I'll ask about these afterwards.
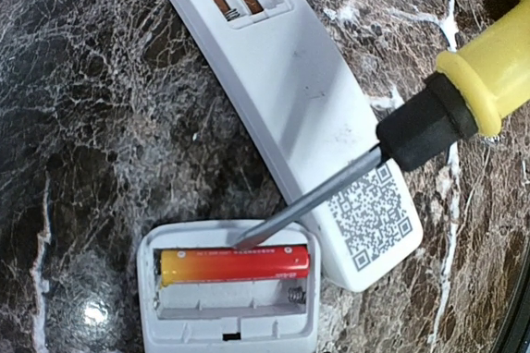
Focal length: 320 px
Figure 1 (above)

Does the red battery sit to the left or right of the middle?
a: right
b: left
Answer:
b: left
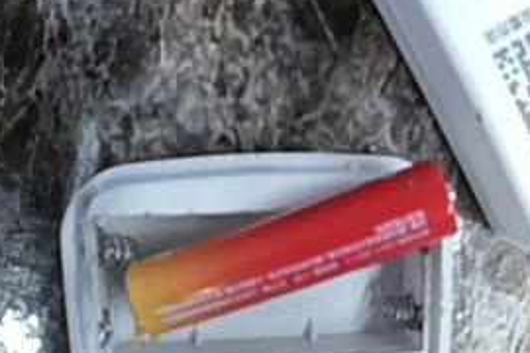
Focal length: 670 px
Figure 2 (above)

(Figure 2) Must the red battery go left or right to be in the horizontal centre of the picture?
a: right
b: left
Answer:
b: left
